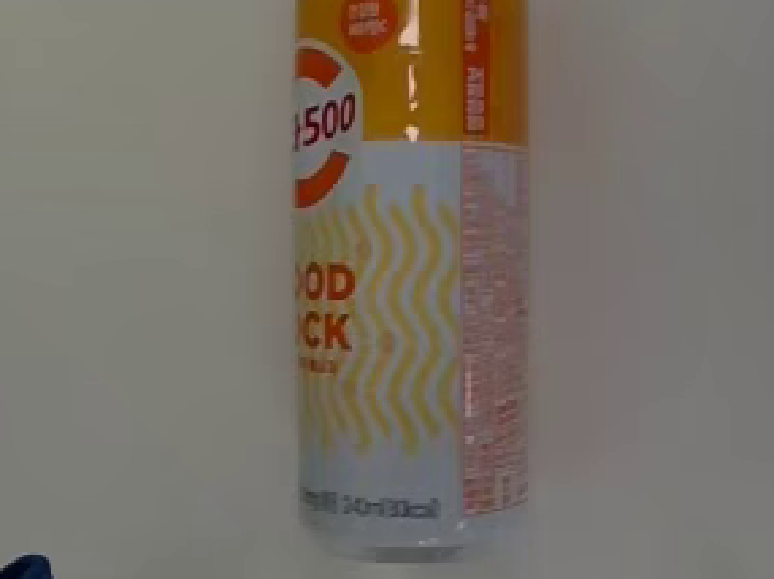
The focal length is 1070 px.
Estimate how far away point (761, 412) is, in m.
0.25
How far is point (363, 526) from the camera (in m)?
0.22
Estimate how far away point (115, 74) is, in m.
0.29
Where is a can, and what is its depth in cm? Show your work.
Location: (418, 247)
Edge pixels: (293, 242), (529, 242)
Span in the image = 529 - 293 = 236 px
Actual span: about 5.1 cm
Distance = focal length * actual span / span in the image = 1070 * 5.1 / 236 = 23.1 cm
